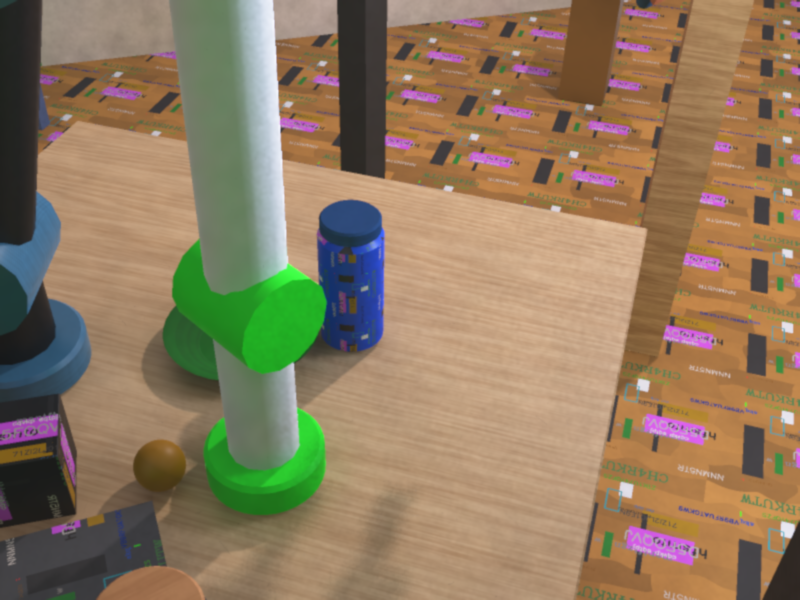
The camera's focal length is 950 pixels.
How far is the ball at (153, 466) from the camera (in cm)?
74.9
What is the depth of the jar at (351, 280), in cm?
93.1
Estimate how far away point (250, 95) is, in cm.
56.0
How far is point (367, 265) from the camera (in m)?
0.857
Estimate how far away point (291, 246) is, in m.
1.057
